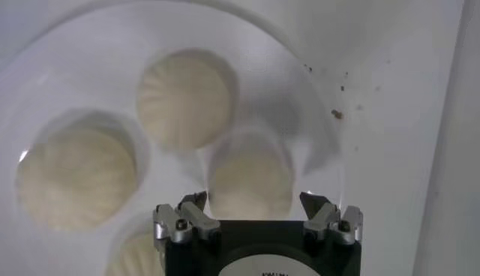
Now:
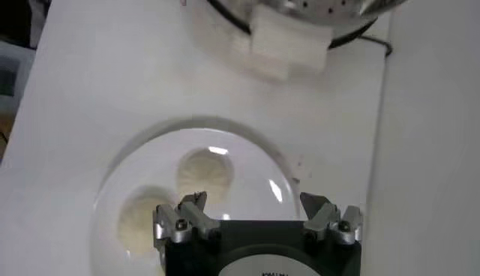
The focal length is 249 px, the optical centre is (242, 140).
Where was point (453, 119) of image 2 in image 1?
out of view
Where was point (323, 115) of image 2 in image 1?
[382, 13]
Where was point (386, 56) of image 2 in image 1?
out of view
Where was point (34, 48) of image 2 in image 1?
out of view
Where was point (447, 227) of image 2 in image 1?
out of view
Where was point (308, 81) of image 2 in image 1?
out of view
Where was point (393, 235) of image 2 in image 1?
out of view
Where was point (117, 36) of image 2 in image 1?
out of view
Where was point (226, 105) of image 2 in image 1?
out of view
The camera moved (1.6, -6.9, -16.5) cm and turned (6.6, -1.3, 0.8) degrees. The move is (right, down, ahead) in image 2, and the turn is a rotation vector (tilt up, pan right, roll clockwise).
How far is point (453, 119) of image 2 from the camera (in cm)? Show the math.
Same point in image 1: out of view, so can't triangulate
Depth: about 35.6 cm
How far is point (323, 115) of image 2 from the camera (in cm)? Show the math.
Same point in image 1: (382, 13)
Lens distortion: small
Corrected for the turn = (382, 13) rotated by (-6.6, 1.3, -0.8) degrees = (381, 44)
Disparity in y = 44 - 115 = -71 px
Pixels from centre = 44 - 140 = -96 px
Depth = (focal length * move down - pixels from centre * move ahead) / disparity = (249 * (-6.9) - (-96) * (-16.5)) / (-71) = (-1718.1 - 1584) / (-71) = -3302.1 / (-71) = 46.5 cm
